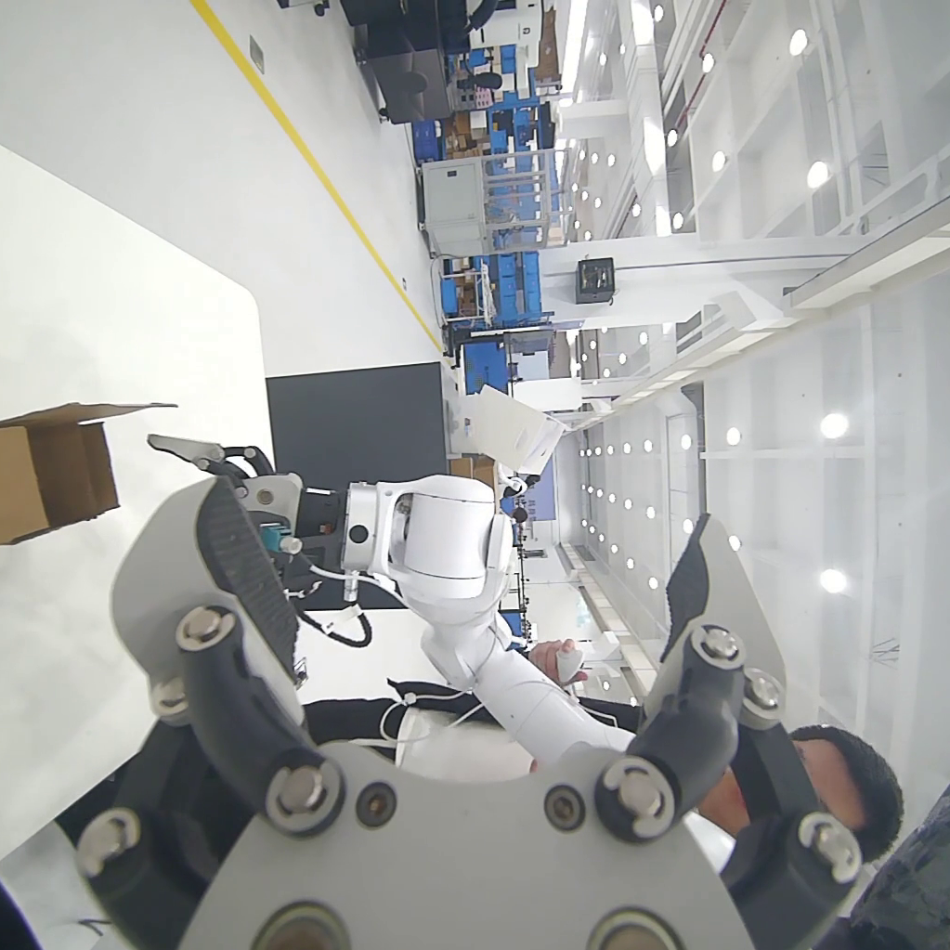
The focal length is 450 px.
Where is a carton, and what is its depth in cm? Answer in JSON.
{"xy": [4, 485], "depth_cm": 28.1}
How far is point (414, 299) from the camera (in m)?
5.001
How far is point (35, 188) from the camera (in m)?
0.374
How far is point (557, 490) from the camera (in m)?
7.059
